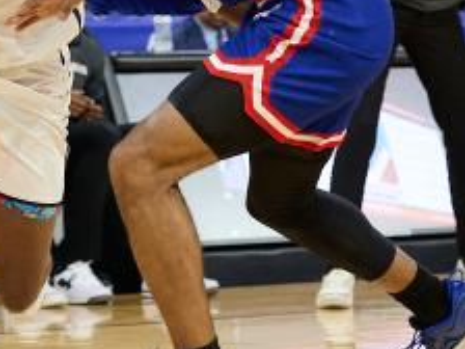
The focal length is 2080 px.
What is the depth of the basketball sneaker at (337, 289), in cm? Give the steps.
Edges: (335, 269), (335, 309)
Real span across the line of sight ≈ 18.1 cm
Span in the image = 309 − 269 = 40 px
Depth = focal length × real span ÷ span in the image = 2080 × 18.1 ÷ 40 = 941.2 cm
